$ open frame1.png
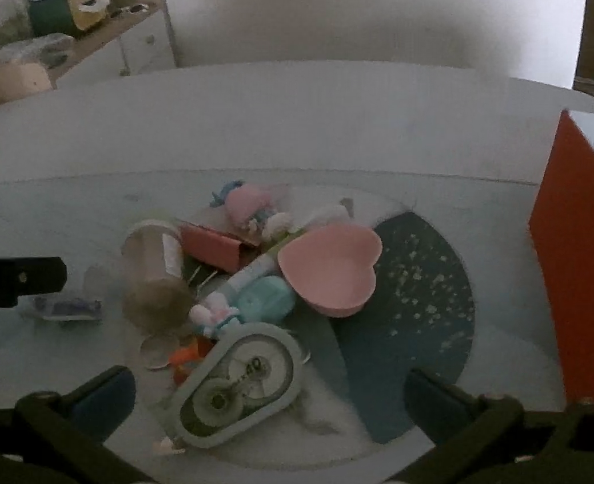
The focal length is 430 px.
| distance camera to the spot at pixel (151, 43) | 1.056 metres |
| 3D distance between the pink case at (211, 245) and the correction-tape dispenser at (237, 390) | 0.115 metres |
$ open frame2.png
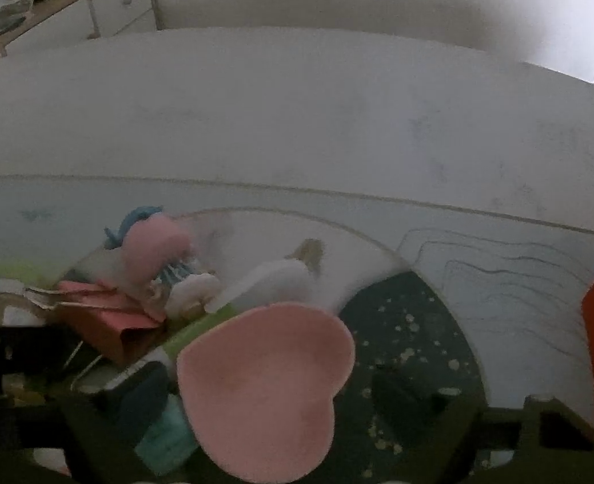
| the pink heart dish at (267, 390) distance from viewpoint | 0.142 metres |
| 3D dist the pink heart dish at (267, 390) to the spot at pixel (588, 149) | 0.337 metres |
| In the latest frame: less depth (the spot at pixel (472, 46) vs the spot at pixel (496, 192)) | the spot at pixel (496, 192) |
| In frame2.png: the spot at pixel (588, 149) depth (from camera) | 0.301 metres |
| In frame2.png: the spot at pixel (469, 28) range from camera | 0.949 metres |
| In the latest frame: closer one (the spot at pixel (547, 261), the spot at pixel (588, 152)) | the spot at pixel (547, 261) |
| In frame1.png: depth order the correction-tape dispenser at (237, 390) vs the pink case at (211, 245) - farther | the pink case |
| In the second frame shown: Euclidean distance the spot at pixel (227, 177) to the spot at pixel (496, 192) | 0.177 metres |
